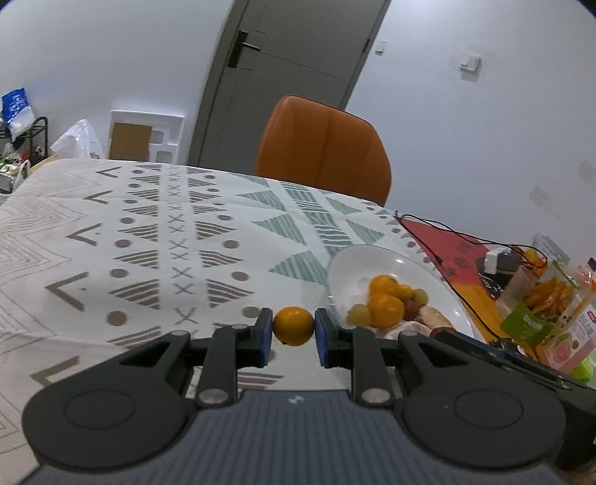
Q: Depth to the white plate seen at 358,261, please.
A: Roughly 34.0 cm.
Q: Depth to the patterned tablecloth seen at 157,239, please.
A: Roughly 27.9 cm.
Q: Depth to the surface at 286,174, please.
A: Roughly 71.8 cm.
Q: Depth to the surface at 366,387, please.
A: Roughly 6.3 cm.
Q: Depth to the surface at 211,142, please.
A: Roughly 153.6 cm.
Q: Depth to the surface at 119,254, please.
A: Roughly 23.9 cm.
